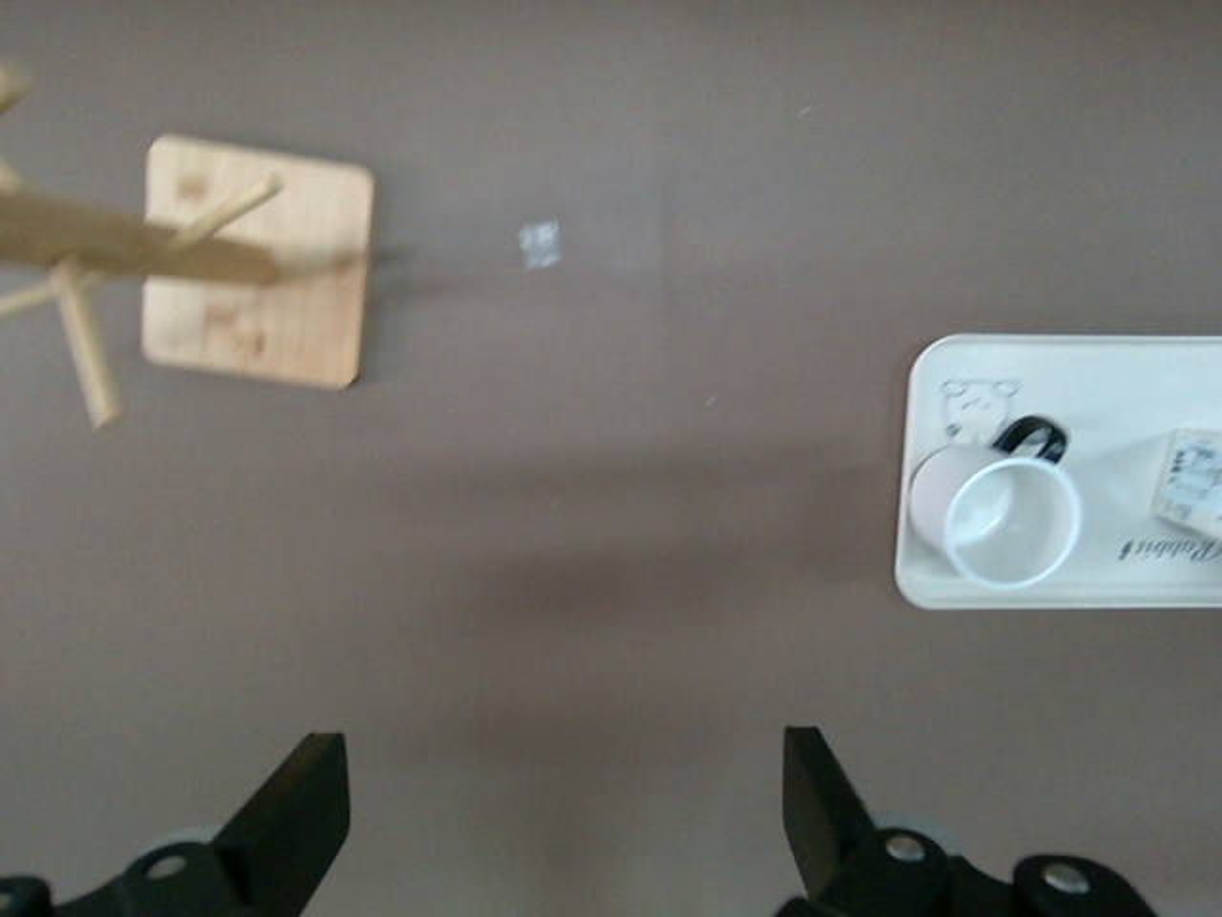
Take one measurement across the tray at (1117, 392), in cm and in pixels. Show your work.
Physical size ~ 22.0 cm
Edge pixels: (1058, 337), (1058, 606)
Size in the image = 606 - 337 = 269 px
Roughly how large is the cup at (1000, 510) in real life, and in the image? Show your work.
Physical size ~ 10.9 cm
Edge pixels: (976, 446), (1030, 585)
Size in the image = sqrt((1030 - 976)**2 + (585 - 446)**2) = 149 px
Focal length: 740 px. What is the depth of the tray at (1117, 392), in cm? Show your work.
Distance from the camera = focal length * physical size / size in the image = 740 * 22.0 / 269 = 60.5 cm
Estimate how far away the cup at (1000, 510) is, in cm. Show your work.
Distance from the camera = focal length * physical size / size in the image = 740 * 10.9 / 149 = 54.1 cm
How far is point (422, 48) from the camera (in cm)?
52.5
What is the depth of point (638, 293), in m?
0.558
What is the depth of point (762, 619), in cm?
61.1
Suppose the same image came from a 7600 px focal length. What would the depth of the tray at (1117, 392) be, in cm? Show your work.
Distance from the camera = focal length * physical size / size in the image = 7600 * 22.0 / 269 = 621.6 cm
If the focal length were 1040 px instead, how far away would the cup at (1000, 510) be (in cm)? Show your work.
Distance from the camera = focal length * physical size / size in the image = 1040 * 10.9 / 149 = 76.1 cm
